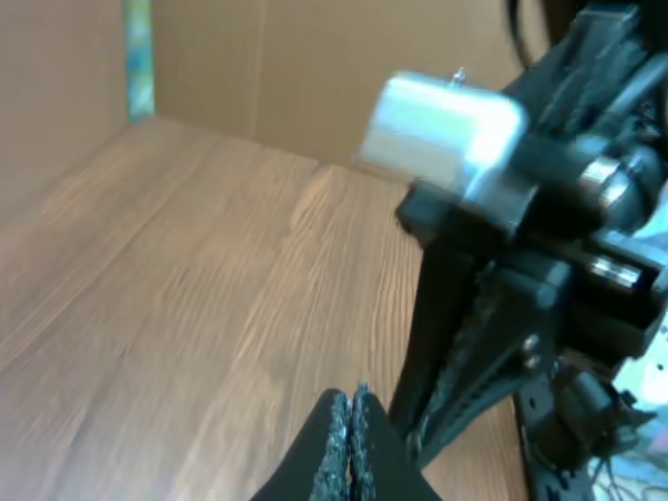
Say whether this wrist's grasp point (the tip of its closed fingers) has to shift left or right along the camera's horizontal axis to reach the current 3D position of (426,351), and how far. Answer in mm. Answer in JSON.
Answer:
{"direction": "right", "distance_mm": 29}

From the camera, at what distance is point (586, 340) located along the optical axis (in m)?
0.165

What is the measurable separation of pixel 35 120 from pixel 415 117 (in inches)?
28.89

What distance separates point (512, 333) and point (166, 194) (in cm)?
72.7

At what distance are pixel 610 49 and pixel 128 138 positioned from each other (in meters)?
0.896

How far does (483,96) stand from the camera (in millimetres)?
105

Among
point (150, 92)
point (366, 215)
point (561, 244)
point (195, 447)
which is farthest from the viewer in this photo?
point (150, 92)

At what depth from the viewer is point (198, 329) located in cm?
57.9

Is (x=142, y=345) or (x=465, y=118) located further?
(x=142, y=345)

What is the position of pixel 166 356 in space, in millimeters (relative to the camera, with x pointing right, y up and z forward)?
(-196, -125, 540)

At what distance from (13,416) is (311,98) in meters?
0.686

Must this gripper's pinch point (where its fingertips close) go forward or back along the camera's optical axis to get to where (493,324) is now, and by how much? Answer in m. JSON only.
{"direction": "forward", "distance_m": 0.051}

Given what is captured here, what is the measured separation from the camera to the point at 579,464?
464mm

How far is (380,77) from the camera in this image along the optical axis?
833mm

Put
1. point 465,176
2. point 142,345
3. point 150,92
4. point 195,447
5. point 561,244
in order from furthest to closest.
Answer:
1. point 150,92
2. point 142,345
3. point 195,447
4. point 561,244
5. point 465,176

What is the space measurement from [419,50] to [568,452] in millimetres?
662

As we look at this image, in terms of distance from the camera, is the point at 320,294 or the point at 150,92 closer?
the point at 320,294

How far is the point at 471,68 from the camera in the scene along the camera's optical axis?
789 millimetres

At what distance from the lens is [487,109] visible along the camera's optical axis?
0.102 m

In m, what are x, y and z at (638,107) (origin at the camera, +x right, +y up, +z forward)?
(0.111, 0.052, 0.158)

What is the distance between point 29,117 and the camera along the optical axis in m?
0.655

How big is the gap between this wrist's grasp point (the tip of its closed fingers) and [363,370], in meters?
0.501

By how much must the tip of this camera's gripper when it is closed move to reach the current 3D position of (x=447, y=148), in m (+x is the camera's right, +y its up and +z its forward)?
(0.023, 0.058, 0.010)

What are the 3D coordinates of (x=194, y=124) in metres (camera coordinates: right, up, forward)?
(-0.296, 0.268, 0.976)

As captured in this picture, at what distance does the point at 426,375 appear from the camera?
6.25 inches

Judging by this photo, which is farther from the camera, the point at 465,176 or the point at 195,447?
the point at 195,447

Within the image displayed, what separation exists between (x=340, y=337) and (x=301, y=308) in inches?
2.77
